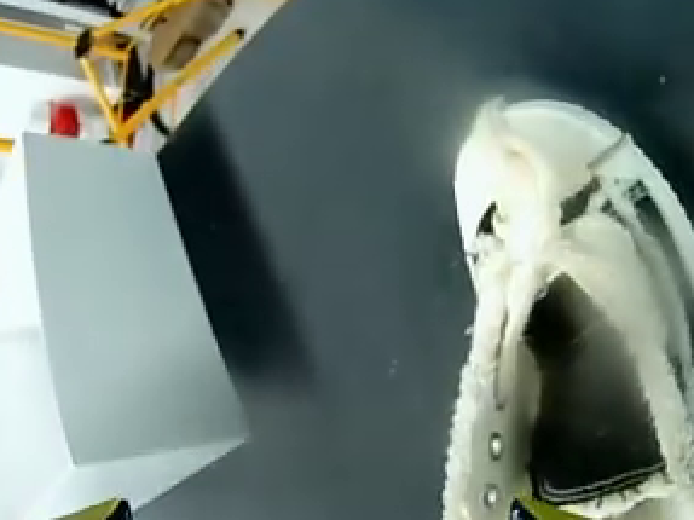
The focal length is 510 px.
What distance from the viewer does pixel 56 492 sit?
0.273 metres

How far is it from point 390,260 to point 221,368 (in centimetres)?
16.7

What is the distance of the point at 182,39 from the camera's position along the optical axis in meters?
1.811

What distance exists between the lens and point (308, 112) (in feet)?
1.136

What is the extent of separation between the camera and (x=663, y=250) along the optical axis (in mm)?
164

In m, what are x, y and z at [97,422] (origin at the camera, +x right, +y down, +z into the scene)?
(-0.153, 0.096, 0.275)

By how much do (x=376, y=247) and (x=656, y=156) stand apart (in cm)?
16.6

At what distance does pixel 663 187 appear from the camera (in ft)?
0.586

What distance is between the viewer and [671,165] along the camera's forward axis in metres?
0.199

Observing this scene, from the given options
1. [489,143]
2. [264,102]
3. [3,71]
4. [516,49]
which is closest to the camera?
[489,143]

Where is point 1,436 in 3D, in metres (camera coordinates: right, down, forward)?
(-0.426, 0.203, 0.495)

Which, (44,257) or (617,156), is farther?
(44,257)

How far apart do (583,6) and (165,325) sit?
347 mm

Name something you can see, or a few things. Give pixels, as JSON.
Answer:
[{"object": "shoe", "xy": [588, 339]}]

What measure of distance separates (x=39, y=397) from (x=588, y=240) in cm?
62.0

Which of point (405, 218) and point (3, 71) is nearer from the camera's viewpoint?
point (405, 218)

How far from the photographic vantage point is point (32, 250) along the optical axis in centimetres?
31.2

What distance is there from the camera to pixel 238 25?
1706 millimetres
